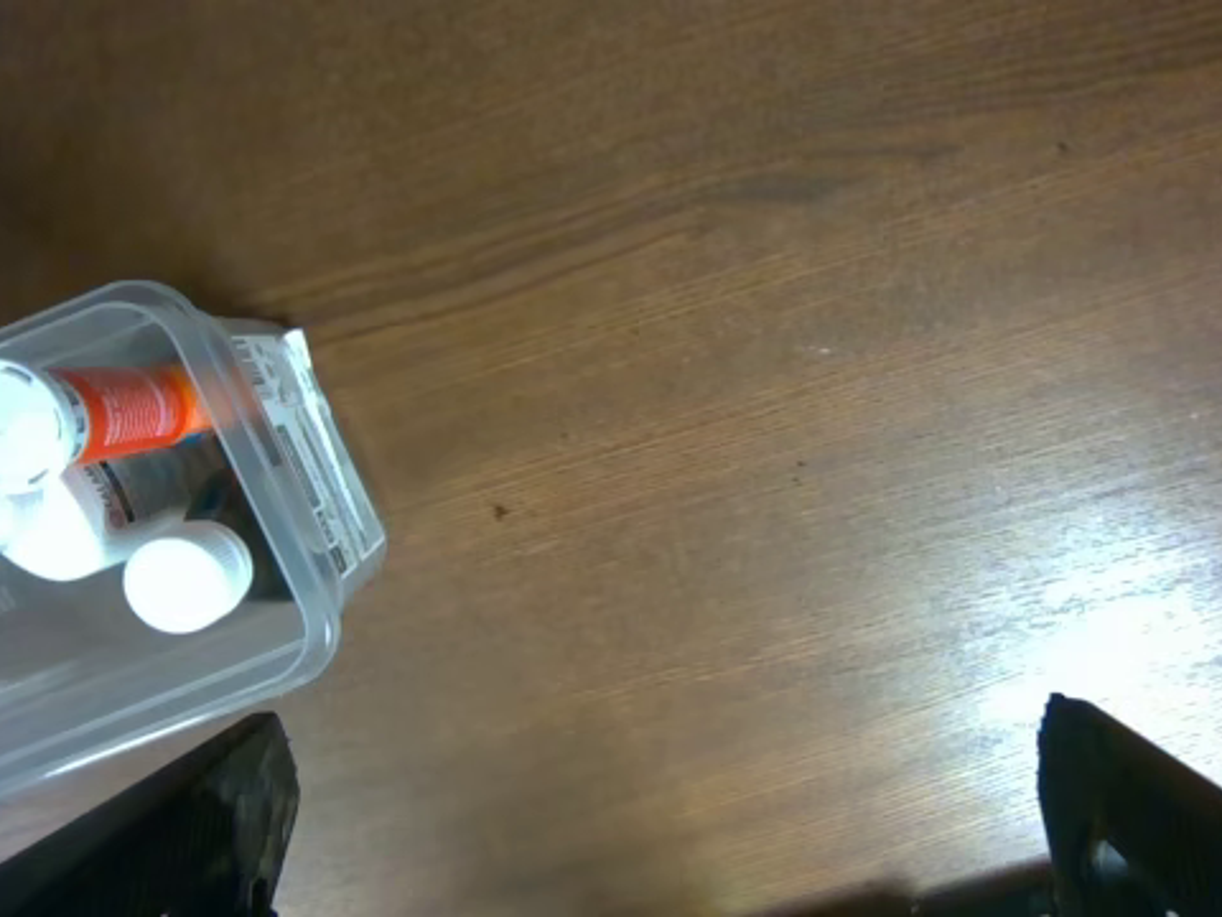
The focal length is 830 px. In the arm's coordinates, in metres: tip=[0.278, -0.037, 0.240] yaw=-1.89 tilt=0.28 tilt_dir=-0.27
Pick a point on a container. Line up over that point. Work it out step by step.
Container: pixel (3, 676)
Going straight down, the gripper lands at: (643, 448)
Offset right in the picture ≈ -0.287 m
Offset up in the picture ≈ -0.106 m
Picture right, in the arm's axes = (cos(yaw), sin(yaw)) = (cos(-1.89), sin(-1.89)) = (-0.314, -0.949)
Picture up, in the arm's axes = (-sin(yaw), cos(yaw)) = (0.949, -0.314)
Move = offset right × picture right + offset up × picture up = -0.287 × (-0.314, -0.949) + (-0.106) × (0.949, -0.314) = (-0.010, 0.306) m
Target = tip + move = (0.278, -0.037) + (-0.010, 0.306) = (0.268, 0.269) m
Distance to move = √((-0.010)² + 0.306²) = 0.306 m
Already lined up (within 0.02 m)? 0.306 ≥ 0.02, so no
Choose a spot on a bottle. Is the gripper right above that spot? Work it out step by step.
Bottle: pixel (24, 421)
Going straight down, the gripper lands at: (643, 448)
Offset right in the picture ≈ -0.154 m
Offset up in the picture ≈ 0.026 m
Picture right, in the arm's axes = (cos(yaw), sin(yaw)) = (cos(-1.89), sin(-1.89)) = (-0.314, -0.949)
Picture up, in the arm's axes = (-sin(yaw), cos(yaw)) = (0.949, -0.314)
Move = offset right × picture right + offset up × picture up = -0.154 × (-0.314, -0.949) + 0.026 × (0.949, -0.314) = (0.073, 0.138) m
Target = tip + move = (0.278, -0.037) + (0.073, 0.138) = (0.351, 0.101) m
Distance to move = √(0.073² + 0.138²) = 0.156 m
Lined up (within 0.02 m)? 0.156 ≥ 0.02, so no
